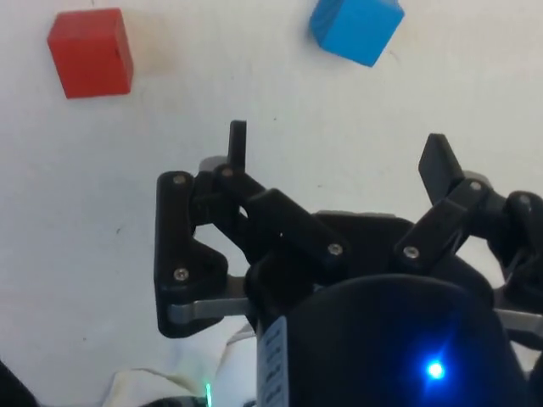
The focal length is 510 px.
**Depth ordering question: the blue cube located at (x=356, y=30) in front of the point at (x=64, y=255) relative to the camera?**
Yes

**The point at (x=493, y=172) is how far from the camera? Round it. Don't use digits.**
Fifty-nine centimetres

**Using depth, how far is the blue cube located at (x=356, y=30) from the point at (x=493, y=172)? Round it. Don't use digits.**
Twenty-eight centimetres

